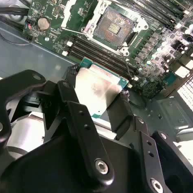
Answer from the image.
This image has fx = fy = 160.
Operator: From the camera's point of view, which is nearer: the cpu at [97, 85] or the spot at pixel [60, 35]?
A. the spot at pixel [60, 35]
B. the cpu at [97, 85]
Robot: B.
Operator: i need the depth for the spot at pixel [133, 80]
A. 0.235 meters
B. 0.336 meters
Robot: B.
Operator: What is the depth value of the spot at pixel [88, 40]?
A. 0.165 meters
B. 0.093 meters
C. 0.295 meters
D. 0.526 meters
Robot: C.
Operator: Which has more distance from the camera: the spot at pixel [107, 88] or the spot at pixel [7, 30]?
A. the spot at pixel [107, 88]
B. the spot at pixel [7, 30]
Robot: B.
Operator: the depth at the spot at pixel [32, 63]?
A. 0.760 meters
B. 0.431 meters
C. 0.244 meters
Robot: C.
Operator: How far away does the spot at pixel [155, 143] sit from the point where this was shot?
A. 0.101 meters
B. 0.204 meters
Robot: A.
